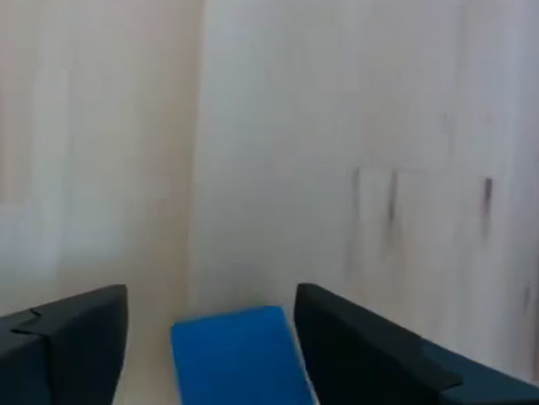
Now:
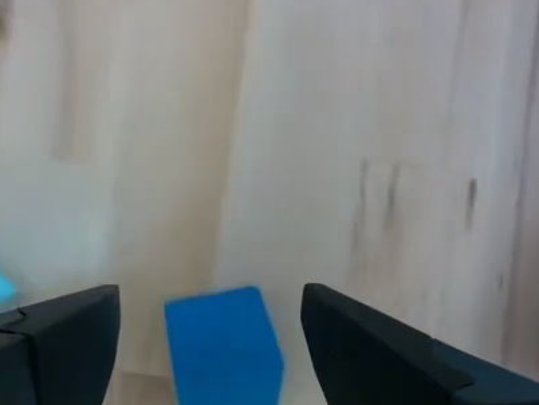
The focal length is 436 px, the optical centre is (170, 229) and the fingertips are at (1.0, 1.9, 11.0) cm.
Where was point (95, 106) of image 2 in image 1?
[29, 128]
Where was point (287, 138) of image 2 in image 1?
[260, 145]
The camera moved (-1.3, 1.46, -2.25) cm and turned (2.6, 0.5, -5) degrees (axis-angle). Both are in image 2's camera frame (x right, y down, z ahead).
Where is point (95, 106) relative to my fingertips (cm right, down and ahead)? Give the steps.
Match in image 1: (29, 128)
Lens distortion: small
Corrected for the turn = (29, 128) rotated by (-2.6, -0.5, 5) degrees = (35, 136)
Disparity in x = 35 − 95 = -60 px
Pixels from centre = 35 − 170 = -135 px
Depth = (focal length × move right − pixels from centre × move ahead) ÷ disparity = (436 × (-1.3) − (-135) × (-2.25)) ÷ (-60) = (-566.8 − 303.75) ÷ (-60) = -870.55 ÷ (-60) = 14.5 cm
Right of the camera = (x − centre x) × depth ÷ focal length = (95 − 170) × 14.5 ÷ 436 = -2.5 cm
Down from the camera = (y − centre y) × depth ÷ focal length = (106 − 229) × 14.5 ÷ 436 = -4.1 cm
Offset = (right, down, depth) − fingertips = (-2.5, -4.1, 14.5) − (1.0, 1.9, 11.0) = (-3.5, -6.0, 3.5) cm
Between the fingers? no
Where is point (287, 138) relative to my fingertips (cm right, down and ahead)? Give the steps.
Match in image 1: (260, 145)
Lens distortion: small
Corrected for the turn = (260, 145) rotated by (-2.6, -0.5, 5) degrees = (261, 173)
Disparity in y = 173 − 138 = 35 px
Pixels from centre = 173 − 229 = -56 px
Depth = (focal length × move down − pixels from centre × move ahead) ÷ disparity = (436 × 1.46 − (-56) × (-2.25)) ÷ 35 = (636.56 − 126) ÷ 35 = 510.56 ÷ 35 = 14.6 cm
Right of the camera = (x − centre x) × depth ÷ focal length = (287 − 170) × 14.6 ÷ 436 = 3.9 cm
Down from the camera = (y − centre y) × depth ÷ focal length = (138 − 229) × 14.6 ÷ 436 = -3.0 cm
Offset = (right, down, depth) − fingertips = (3.9, -3.0, 14.6) − (1.0, 1.9, 11.0) = (2.9, -4.9, 3.6) cm
Between the fingers? no
